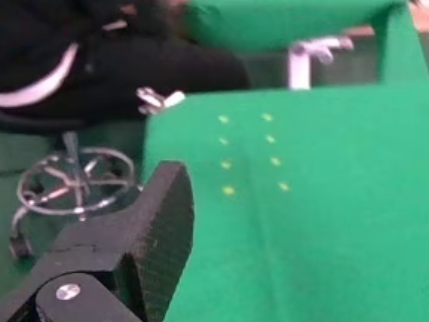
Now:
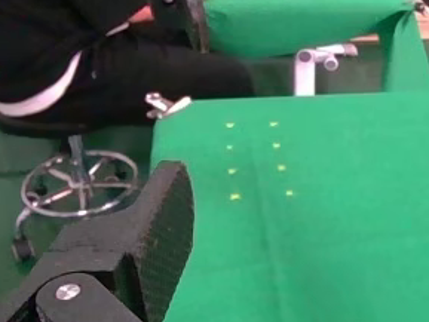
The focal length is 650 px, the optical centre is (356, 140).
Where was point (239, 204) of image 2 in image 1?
[233, 197]
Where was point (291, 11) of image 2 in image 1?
[284, 4]
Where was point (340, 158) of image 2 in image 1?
[334, 150]
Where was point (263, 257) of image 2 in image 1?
[258, 251]
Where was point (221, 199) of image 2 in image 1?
[215, 192]
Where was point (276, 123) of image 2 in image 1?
[271, 117]
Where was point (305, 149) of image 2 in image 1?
[299, 142]
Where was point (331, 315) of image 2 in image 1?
[327, 307]
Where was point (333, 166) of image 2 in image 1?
[327, 159]
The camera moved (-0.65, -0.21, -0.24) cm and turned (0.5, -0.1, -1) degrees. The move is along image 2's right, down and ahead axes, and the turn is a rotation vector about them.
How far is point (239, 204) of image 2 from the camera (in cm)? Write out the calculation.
Match in image 1: (233, 197)
Lens distortion: small
Without the rotation = (233, 197) rotated by (-0.5, 0.1, 1) degrees = (233, 201)
Shift in x = 233 - 239 = -6 px, too small to triangulate
Depth ≈ 80.5 cm
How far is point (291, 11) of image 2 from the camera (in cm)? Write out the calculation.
Match in image 1: (284, 4)
Lens distortion: small
Without the rotation = (284, 4) rotated by (-0.5, 0.1, 1) degrees = (288, 9)
Shift in x = 288 - 291 = -3 px, too small to triangulate
Depth ≈ 141.1 cm
